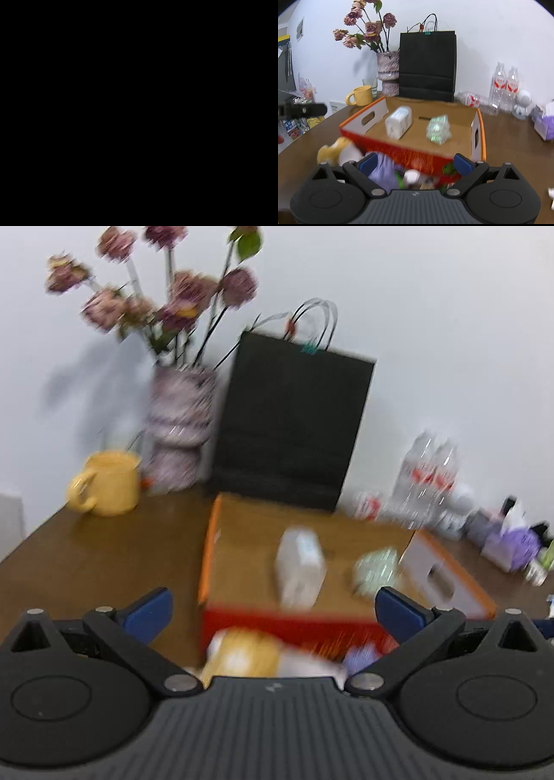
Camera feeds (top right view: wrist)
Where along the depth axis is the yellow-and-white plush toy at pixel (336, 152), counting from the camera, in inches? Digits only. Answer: 9.1
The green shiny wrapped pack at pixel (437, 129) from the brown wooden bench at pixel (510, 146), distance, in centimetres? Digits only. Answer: 24.0
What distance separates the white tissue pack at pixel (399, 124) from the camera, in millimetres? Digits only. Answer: 324
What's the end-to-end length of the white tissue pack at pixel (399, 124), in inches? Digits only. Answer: 4.2
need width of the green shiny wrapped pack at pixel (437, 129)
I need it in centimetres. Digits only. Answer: 6.1
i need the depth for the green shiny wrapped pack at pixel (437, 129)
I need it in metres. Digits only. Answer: 0.308
